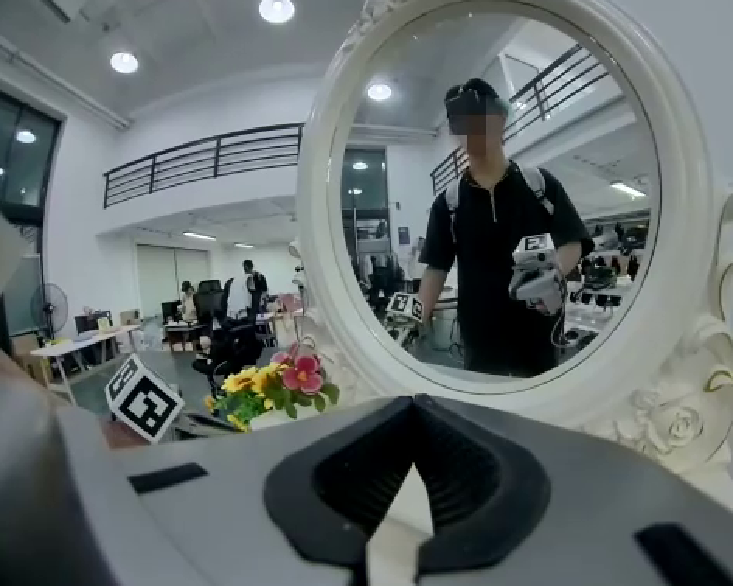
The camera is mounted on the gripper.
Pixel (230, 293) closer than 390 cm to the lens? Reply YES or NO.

YES

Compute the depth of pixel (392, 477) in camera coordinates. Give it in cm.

8.8 cm, roughly.

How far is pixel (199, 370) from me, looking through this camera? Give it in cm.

190.8 cm, roughly.

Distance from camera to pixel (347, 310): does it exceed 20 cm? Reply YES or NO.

YES

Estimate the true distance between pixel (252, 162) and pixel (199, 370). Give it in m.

It comes to 3.162 m.

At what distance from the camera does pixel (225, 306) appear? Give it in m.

It's roughly 2.354 m from the lens.

